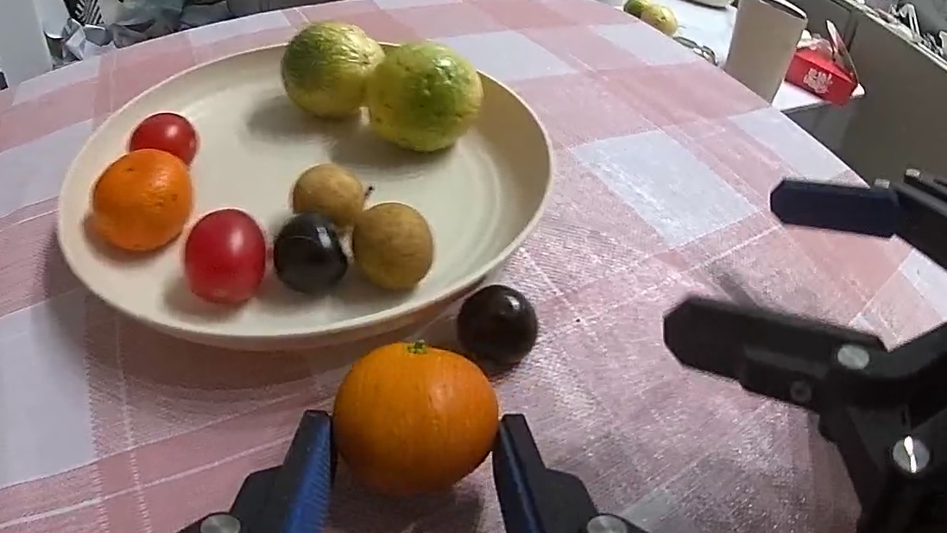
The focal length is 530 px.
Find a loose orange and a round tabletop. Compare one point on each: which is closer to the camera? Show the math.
Loose orange: at (416, 418), depth: about 12.0 cm
Round tabletop: at (645, 198), depth: about 25.2 cm
Depths: 12.0 < 25.2
Closer: loose orange
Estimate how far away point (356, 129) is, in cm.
27.3
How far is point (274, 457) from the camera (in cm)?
15.5
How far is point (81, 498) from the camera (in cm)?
13.8
